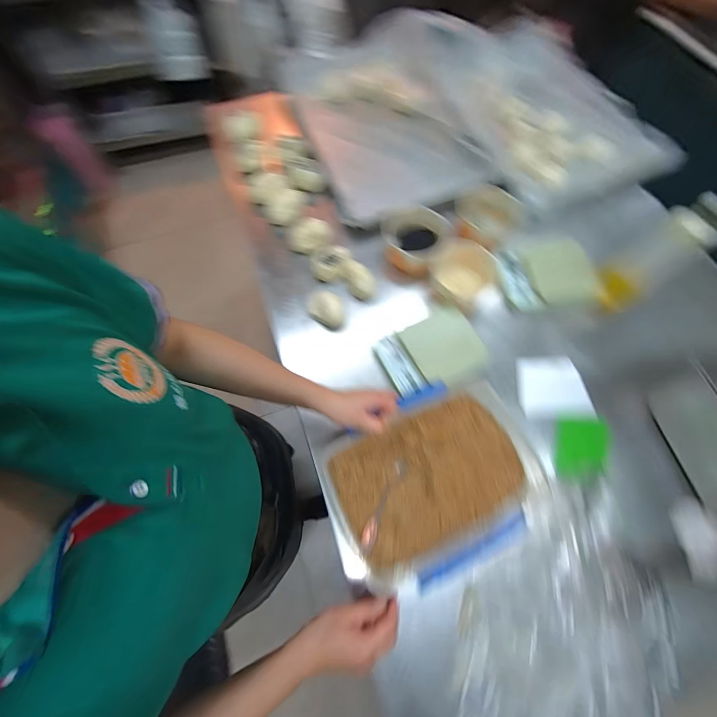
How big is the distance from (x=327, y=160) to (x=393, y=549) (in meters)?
0.94

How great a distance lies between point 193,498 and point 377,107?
3.639 ft

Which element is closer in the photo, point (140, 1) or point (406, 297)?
point (406, 297)

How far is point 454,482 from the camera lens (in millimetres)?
500

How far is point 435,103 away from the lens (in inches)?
34.10

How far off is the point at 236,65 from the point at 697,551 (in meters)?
2.62

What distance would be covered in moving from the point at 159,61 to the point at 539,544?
9.200 ft

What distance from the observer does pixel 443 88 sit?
2.732 feet

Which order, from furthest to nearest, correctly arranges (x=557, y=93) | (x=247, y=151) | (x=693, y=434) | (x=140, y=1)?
(x=140, y=1)
(x=557, y=93)
(x=247, y=151)
(x=693, y=434)

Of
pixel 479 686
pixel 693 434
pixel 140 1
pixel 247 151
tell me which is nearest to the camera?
pixel 479 686

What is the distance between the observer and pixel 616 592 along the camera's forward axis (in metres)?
0.40

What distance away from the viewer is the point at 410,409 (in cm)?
53.4

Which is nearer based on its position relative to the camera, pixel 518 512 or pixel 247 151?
pixel 518 512

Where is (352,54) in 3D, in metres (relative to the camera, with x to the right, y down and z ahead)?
(-0.017, -0.842, 0.868)

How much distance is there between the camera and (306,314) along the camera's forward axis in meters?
0.66

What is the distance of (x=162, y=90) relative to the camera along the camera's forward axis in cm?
194.9

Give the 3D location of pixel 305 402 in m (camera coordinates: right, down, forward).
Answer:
(-0.078, 0.065, 0.459)

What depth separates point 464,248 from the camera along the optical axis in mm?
672

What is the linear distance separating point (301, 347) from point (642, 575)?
0.67m

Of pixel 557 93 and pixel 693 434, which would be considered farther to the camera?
pixel 557 93

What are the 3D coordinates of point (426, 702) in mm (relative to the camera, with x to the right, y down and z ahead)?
(97, 492, 448)

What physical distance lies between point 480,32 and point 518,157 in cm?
28.6

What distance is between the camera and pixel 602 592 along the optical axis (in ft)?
1.34
